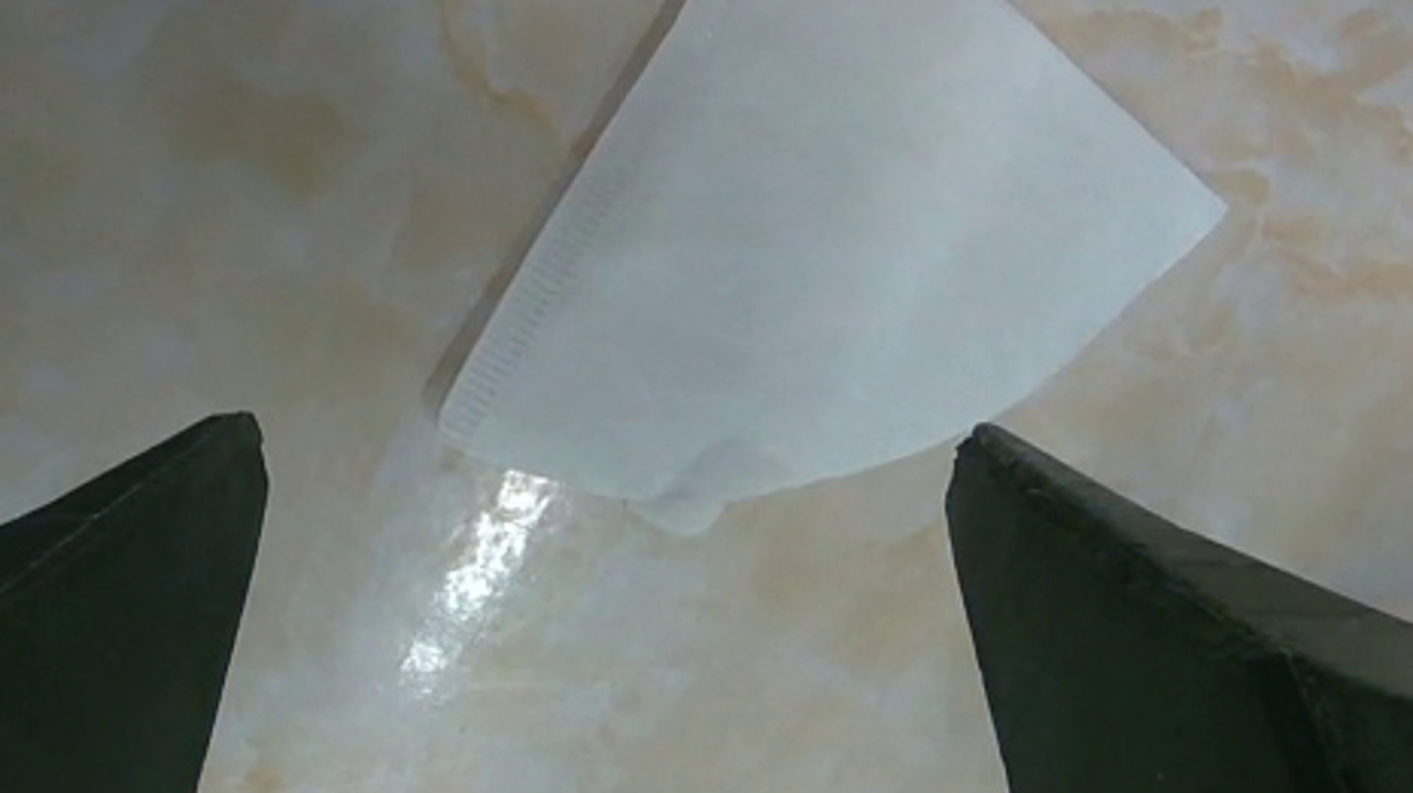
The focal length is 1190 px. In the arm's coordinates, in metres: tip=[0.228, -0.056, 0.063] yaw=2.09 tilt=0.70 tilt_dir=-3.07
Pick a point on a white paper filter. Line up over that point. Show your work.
White paper filter: at (861, 211)
Where the gripper would land: (495, 349)
Gap right in the image ≈ 0.066 m
Gap up in the image ≈ 0.019 m
Image right, in the arm's axes = (cos(yaw), sin(yaw)) = (cos(2.09), sin(2.09)) = (-0.496, 0.868)
Image up, in the arm's axes = (-sin(yaw), cos(yaw)) = (-0.868, -0.496)
Move = gap right × image right + gap up × image up = 0.066 × (-0.496, 0.868) + 0.019 × (-0.868, -0.496) = (-0.049, 0.048) m
Target = tip + move = (0.228, -0.056) + (-0.049, 0.048) = (0.179, -0.008) m
Length of the move = √((-0.049)² + 0.048²) = 0.069 m
Lined up to begin with (within 0.02 m)? 0.069 ≥ 0.02, so no
